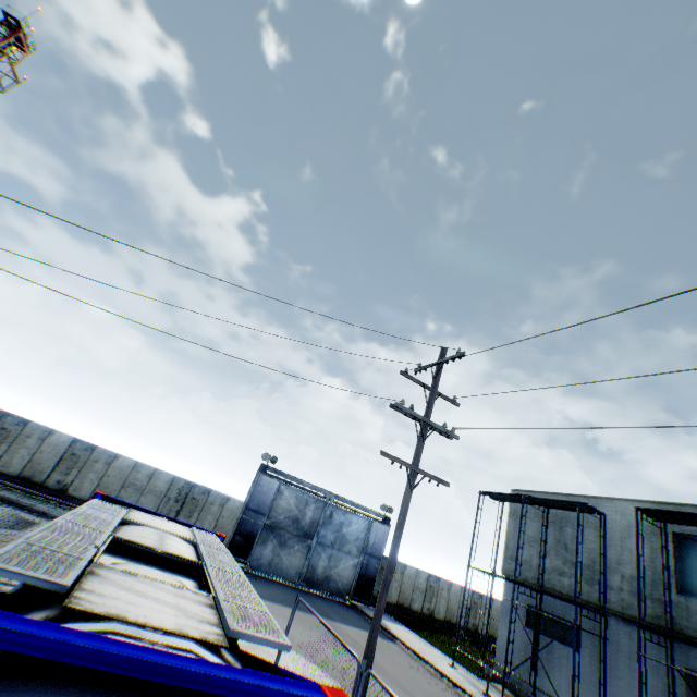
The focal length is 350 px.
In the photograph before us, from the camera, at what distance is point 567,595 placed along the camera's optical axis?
58.0 ft

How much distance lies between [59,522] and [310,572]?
79.6ft

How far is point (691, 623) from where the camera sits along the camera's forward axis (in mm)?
13688

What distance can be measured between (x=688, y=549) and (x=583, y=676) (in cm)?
745

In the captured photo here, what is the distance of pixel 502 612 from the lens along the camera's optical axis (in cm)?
2016

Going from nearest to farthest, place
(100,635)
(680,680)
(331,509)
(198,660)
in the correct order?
1. (100,635)
2. (198,660)
3. (680,680)
4. (331,509)

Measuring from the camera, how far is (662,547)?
1549 centimetres

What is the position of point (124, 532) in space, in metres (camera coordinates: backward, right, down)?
(-5.52, -3.54, 2.90)

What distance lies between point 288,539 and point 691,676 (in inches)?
812

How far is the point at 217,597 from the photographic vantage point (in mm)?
3930

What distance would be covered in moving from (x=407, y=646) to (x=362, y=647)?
4.47 meters

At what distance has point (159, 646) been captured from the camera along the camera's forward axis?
246cm

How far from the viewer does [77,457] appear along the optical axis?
20547 mm

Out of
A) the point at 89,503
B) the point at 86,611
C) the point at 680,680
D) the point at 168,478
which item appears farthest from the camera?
the point at 168,478

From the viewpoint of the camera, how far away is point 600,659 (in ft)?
48.4

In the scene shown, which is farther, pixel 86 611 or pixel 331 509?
pixel 331 509

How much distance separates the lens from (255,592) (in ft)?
15.2

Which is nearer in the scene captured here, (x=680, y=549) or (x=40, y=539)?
(x=40, y=539)

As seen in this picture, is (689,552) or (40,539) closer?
(40,539)

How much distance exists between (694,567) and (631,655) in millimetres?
4574

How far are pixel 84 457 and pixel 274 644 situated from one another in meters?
23.2

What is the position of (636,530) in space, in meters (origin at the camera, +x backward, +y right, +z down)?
(-14.28, 11.80, 7.48)

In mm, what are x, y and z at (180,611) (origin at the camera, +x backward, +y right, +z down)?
(-3150, -1521, 2378)
